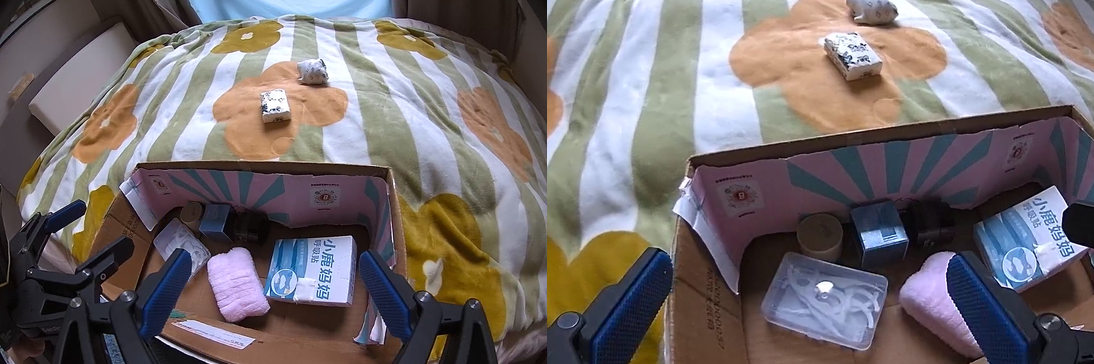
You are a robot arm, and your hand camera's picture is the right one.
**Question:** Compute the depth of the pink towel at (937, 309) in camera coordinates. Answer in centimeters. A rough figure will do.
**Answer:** 19 centimeters.

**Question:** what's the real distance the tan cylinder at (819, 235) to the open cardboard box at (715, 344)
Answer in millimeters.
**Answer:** 114 millimeters.

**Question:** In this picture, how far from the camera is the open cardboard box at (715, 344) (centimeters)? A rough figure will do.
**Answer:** 16 centimeters.

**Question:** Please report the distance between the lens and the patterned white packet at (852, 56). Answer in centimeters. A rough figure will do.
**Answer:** 36 centimeters.

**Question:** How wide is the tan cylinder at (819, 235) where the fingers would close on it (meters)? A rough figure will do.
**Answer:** 0.03 meters.

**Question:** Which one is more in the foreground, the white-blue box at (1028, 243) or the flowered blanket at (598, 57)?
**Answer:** The white-blue box.

